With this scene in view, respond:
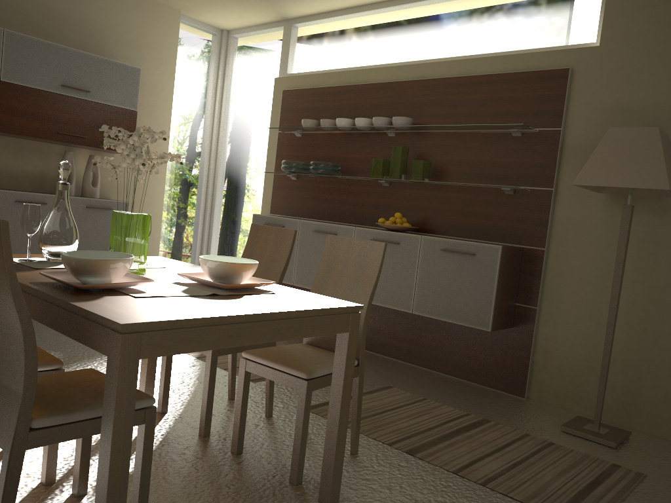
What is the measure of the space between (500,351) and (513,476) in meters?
1.49

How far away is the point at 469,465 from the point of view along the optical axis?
2.77 m

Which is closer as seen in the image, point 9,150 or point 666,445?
point 666,445

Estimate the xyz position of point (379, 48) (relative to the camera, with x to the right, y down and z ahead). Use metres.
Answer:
(0.38, -1.78, 5.09)

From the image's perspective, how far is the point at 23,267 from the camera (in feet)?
7.30

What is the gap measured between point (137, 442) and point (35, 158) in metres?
3.98

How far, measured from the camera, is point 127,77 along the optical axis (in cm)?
522

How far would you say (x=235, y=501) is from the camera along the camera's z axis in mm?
2208

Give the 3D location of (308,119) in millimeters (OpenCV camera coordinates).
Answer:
(-233, -1159, 5103)

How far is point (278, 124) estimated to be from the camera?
573 cm

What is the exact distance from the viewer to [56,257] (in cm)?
242

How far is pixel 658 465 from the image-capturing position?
3057mm

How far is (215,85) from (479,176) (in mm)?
3501

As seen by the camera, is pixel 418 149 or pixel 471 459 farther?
pixel 418 149

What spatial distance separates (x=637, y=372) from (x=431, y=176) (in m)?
1.98

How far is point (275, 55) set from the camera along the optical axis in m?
5.96

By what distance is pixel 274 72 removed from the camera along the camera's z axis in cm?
596

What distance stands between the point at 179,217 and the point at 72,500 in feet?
14.8

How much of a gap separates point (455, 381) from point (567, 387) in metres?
0.77

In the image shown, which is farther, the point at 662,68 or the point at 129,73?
the point at 129,73

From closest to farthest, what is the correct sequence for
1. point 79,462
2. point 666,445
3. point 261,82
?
point 79,462, point 666,445, point 261,82

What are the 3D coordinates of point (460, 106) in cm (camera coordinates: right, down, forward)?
(94, -109, 437)

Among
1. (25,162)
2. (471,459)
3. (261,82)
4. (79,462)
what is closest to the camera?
(79,462)
